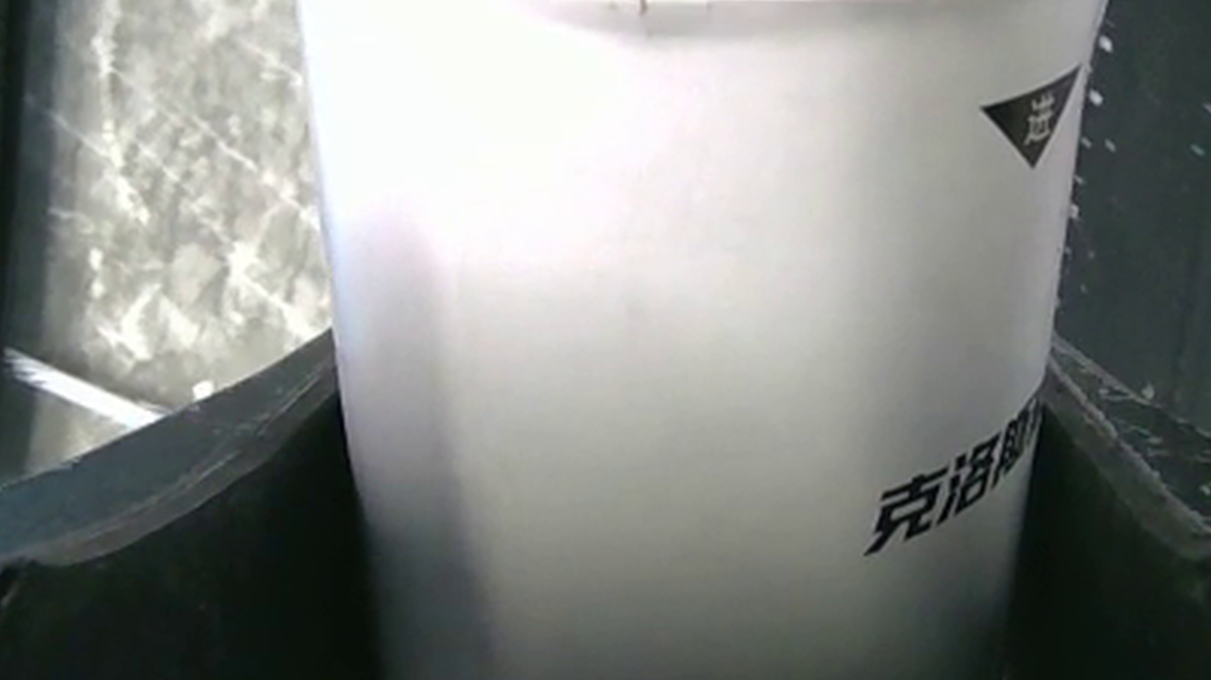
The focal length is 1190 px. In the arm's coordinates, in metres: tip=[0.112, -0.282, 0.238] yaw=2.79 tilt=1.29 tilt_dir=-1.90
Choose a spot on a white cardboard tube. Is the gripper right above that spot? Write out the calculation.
White cardboard tube: pixel (696, 155)
Spot straight below the gripper: (791, 532)
Gap right in the image ≈ 0.008 m (measured parallel to the ground, though from here the point appears left of the landing spot)
Gap up in the image ≈ -0.014 m (measured parallel to the ground, though from here the point appears above the landing spot)
Image right, in the arm's axes = (cos(yaw), sin(yaw)) = (cos(2.79), sin(2.79)) = (-0.939, 0.344)
Image up, in the arm's axes = (-sin(yaw), cos(yaw)) = (-0.344, -0.939)
Move = gap right × image right + gap up × image up = 0.008 × (-0.939, 0.344) + (-0.014) × (-0.344, -0.939) = (-0.003, 0.016) m
New position = tip + move = (0.112, -0.282) + (-0.003, 0.016) = (0.109, -0.266) m
Distance to move = √((-0.003)² + 0.016²) = 0.016 m
Lined up (within 0.02 m)? 0.016 < 0.02, so yes
